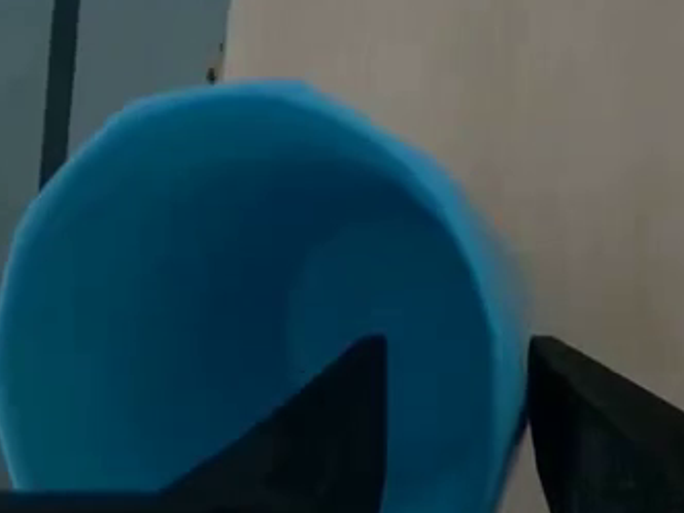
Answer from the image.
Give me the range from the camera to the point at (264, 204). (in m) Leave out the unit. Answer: 0.132
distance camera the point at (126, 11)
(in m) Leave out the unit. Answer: 1.376
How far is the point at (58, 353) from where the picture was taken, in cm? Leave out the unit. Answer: 11.4
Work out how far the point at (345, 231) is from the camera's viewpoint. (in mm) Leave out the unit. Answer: 145
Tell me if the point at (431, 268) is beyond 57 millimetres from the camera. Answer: yes
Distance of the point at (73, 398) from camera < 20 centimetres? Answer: yes
